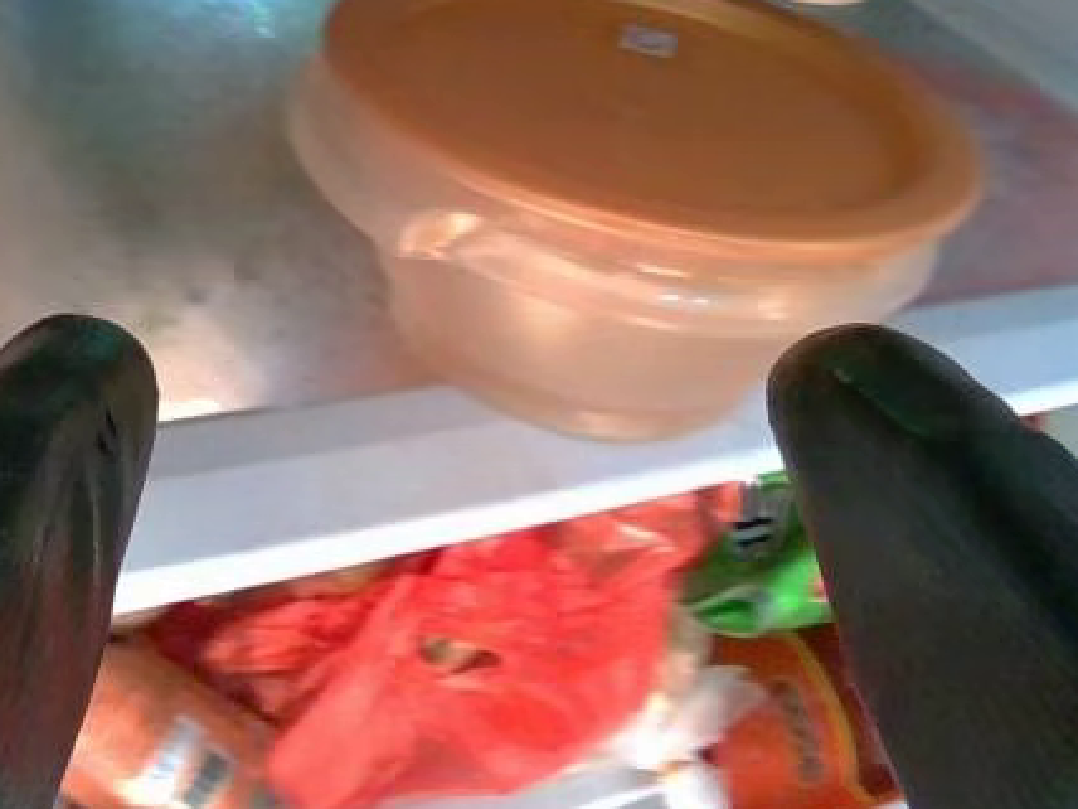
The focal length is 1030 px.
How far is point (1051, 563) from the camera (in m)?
0.065
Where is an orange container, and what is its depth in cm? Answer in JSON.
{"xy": [638, 180], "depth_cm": 17.8}
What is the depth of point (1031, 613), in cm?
6.5
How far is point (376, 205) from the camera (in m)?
0.192
